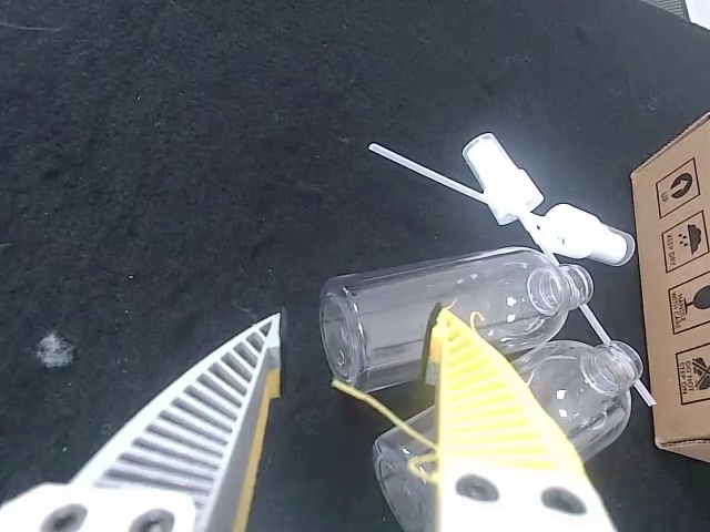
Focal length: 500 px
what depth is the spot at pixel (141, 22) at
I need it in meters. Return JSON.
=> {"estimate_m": 0.243}
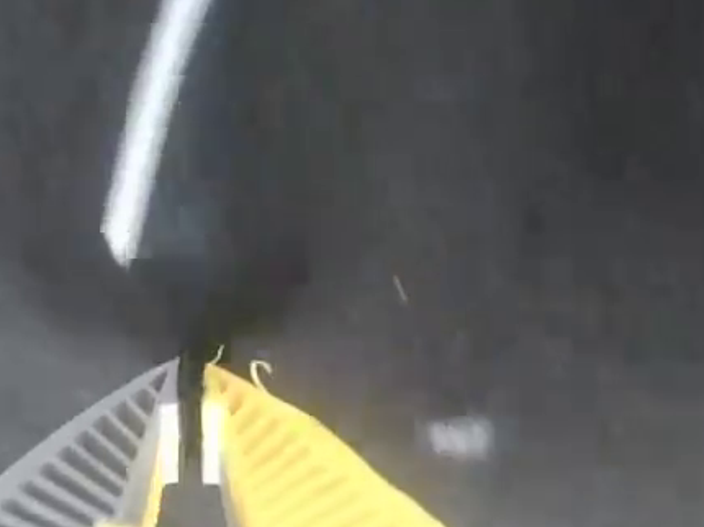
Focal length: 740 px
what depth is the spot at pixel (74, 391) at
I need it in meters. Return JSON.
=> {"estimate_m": 0.119}
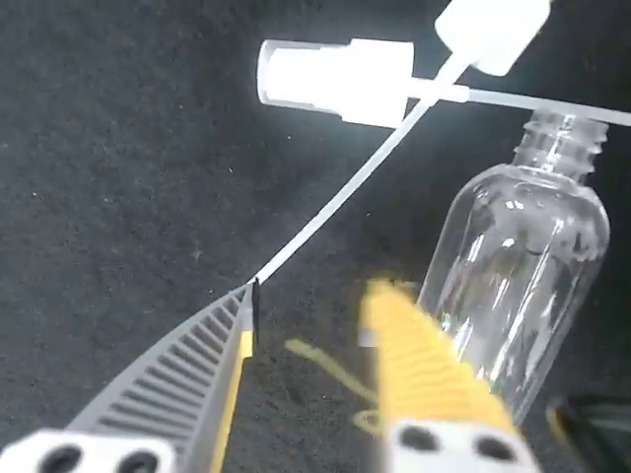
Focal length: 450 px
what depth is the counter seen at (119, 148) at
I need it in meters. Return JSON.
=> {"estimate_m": 0.151}
